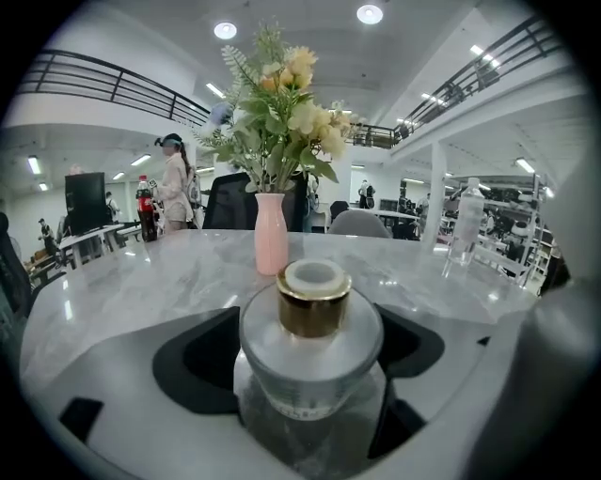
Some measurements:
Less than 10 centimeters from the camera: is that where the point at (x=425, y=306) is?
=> Nope
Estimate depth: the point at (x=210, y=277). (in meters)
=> 0.214 meters
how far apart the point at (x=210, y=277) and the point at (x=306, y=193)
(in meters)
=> 0.453 meters
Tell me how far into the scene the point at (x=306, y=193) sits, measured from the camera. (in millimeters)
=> 550 millimeters
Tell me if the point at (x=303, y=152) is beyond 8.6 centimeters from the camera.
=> Yep
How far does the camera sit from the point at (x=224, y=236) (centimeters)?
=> 46.7 centimeters
